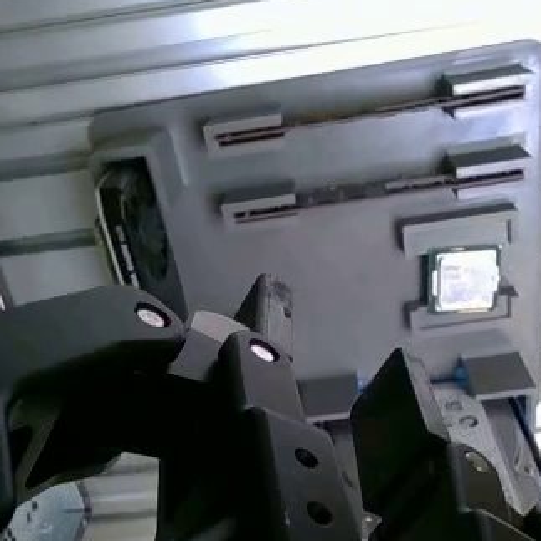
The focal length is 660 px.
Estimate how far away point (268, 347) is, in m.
0.116
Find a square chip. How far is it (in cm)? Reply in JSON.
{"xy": [463, 277], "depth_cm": 34.0}
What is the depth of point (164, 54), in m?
0.301
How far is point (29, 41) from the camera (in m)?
0.298
